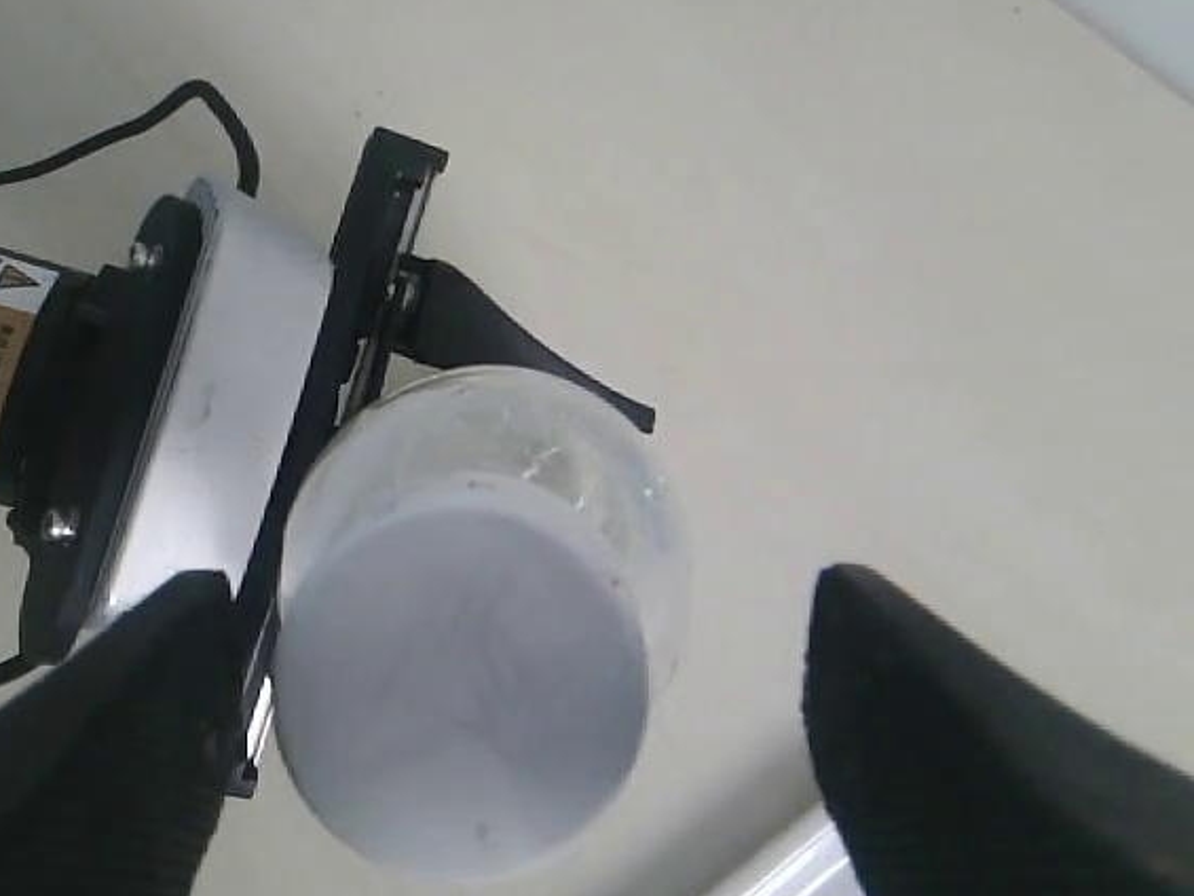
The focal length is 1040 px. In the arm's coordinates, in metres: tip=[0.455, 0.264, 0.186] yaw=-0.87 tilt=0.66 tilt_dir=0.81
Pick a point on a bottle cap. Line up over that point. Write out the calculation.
Bottle cap: pixel (470, 704)
Where the gripper would land: (529, 644)
Gap right in the image ≈ -0.005 m
Gap up in the image ≈ -0.006 m
Image right, in the arm's axes = (cos(yaw), sin(yaw)) = (cos(-0.87), sin(-0.87)) = (0.645, -0.764)
Image up, in the arm's axes = (-sin(yaw), cos(yaw)) = (0.764, 0.645)
Move = gap right * image right + gap up * image up = -0.005 * (0.645, -0.764) + (-0.006) * (0.764, 0.645) = (-0.008, 0.000) m
Target = tip + move = (0.455, 0.264) + (-0.008, 0.000) = (0.447, 0.264) m
Distance to move = sqrt((-0.008)^2 + 0.000^2) = 0.008 m
Lined up before the move (within 0.02 m)? 0.008 < 0.02, so yes
